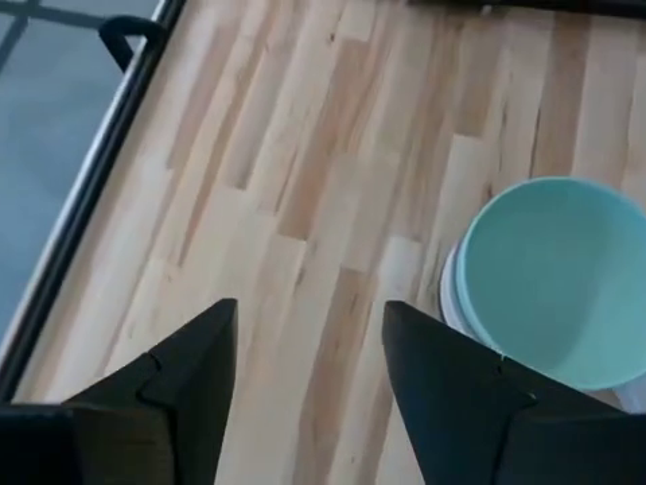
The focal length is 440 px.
1. distance from fingertips to the mint green bowl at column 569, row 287? Measure in centimetres. Answer in JSON.
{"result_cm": 33.7}
